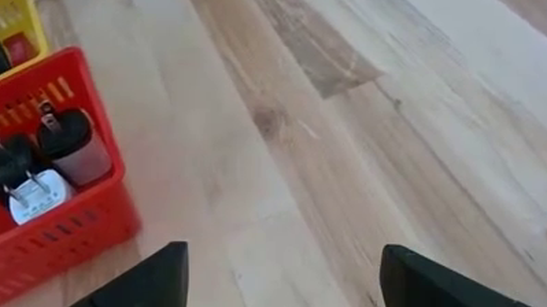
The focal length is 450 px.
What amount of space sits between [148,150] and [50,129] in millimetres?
58

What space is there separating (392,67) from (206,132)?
0.396ft

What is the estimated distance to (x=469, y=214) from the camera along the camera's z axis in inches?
8.46

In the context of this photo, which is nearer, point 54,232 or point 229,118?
point 54,232

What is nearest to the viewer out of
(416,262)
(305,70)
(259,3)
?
(416,262)

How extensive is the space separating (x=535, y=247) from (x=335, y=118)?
4.72 inches

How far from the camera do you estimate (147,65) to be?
0.327 m

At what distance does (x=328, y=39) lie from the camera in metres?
0.308

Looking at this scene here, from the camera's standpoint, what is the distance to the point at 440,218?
0.709 feet

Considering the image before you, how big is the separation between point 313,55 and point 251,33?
0.174 feet

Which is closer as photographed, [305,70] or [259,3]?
[305,70]

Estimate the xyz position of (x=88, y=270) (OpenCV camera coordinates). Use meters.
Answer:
(-0.100, 0.063, 0.231)

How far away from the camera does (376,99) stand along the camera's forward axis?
0.268m

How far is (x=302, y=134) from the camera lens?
26.2 centimetres

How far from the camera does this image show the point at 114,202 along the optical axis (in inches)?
7.95

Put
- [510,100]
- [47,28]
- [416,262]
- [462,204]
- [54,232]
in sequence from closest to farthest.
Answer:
[416,262]
[54,232]
[462,204]
[510,100]
[47,28]

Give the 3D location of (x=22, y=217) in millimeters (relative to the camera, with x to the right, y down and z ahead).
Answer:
(-126, 32, 213)

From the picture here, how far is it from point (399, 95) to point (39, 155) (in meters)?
0.209

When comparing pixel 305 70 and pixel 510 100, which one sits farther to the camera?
pixel 305 70

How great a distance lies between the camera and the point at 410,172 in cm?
23.4

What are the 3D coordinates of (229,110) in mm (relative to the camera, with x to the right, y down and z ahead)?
(-28, -27, 284)

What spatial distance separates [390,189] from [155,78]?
0.595 ft

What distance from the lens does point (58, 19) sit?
38.9 centimetres
